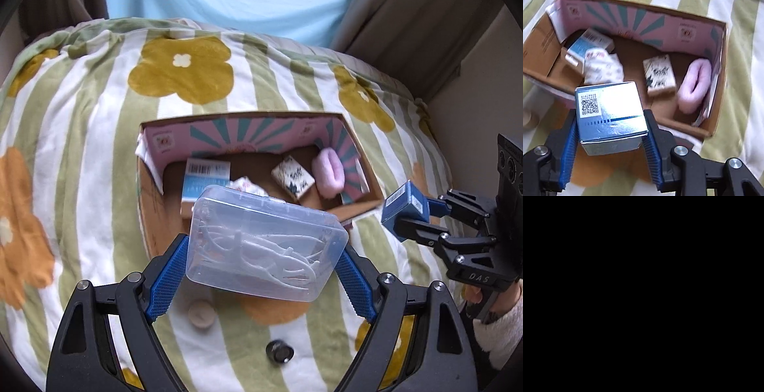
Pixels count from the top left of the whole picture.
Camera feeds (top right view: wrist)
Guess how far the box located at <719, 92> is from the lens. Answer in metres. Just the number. 0.219
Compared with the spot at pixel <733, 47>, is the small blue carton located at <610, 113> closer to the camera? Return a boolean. true
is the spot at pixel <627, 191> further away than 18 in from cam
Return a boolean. false
